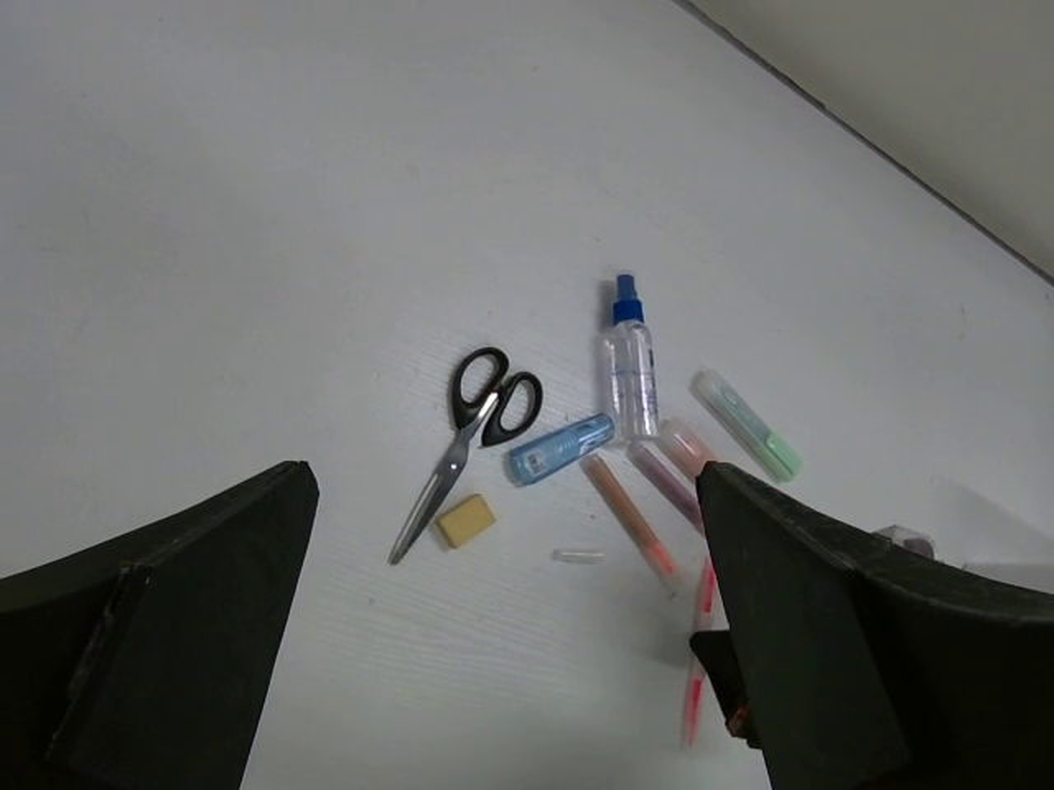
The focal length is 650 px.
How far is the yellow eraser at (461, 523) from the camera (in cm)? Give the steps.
Actual span ~ 3.1 cm
Endpoints: (445, 535), (486, 507)
Span in pixels = sqrt((486 - 445)**2 + (535 - 507)**2) = 50 px
Depth = focal length * actual span / span in pixels = 650 * 3.1 / 50 = 40.3 cm
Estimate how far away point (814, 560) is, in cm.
9.0
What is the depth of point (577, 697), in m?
0.431
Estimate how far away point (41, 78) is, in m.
0.361
